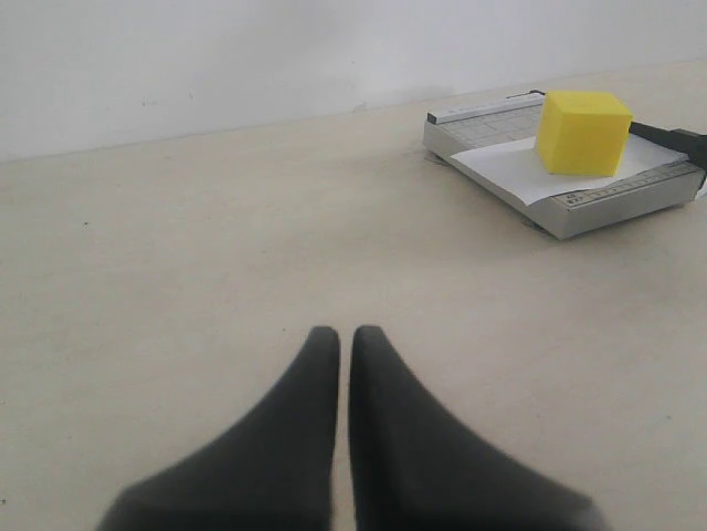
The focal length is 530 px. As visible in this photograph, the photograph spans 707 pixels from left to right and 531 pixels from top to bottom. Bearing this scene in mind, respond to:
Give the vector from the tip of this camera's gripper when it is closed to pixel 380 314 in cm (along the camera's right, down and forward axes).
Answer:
(2.6, 2.6, 27.3)

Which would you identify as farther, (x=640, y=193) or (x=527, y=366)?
(x=640, y=193)

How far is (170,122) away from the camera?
63.9 cm

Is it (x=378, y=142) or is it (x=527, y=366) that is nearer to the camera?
(x=527, y=366)

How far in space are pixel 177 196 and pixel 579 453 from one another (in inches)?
16.28

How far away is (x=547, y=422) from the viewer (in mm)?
319

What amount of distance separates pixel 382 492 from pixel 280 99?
25.99 inches

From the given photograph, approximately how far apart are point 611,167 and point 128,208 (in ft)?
1.496

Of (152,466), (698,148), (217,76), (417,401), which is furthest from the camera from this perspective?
(217,76)

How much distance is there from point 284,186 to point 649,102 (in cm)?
55.8

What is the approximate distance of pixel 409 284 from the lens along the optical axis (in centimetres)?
42.5

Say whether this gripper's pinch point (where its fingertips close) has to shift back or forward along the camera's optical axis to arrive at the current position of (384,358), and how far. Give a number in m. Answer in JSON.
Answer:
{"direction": "back", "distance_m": 0.022}

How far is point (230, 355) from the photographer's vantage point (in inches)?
14.14

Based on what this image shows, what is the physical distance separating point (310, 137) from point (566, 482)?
48.0 cm

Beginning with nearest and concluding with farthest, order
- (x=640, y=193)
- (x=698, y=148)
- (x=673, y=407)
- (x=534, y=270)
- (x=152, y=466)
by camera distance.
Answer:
(x=152, y=466)
(x=673, y=407)
(x=534, y=270)
(x=640, y=193)
(x=698, y=148)

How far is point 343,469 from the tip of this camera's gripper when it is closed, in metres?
0.195

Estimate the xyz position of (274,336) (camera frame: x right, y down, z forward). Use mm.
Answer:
(-50, 67, 375)

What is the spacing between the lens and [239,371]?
1.142 feet

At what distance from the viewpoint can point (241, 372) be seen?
347mm

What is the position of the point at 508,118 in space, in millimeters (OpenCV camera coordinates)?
(188, -142, 618)

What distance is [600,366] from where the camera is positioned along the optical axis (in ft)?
1.168

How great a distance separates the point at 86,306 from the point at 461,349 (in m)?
0.275

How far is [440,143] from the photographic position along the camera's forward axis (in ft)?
1.953

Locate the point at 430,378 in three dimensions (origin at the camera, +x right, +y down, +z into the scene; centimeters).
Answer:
(5.5, 8.9, 34.5)

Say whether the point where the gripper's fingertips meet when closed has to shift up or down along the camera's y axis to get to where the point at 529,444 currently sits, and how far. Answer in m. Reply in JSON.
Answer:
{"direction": "down", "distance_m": 0.087}

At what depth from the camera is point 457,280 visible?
430 mm

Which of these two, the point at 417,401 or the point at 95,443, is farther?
the point at 95,443
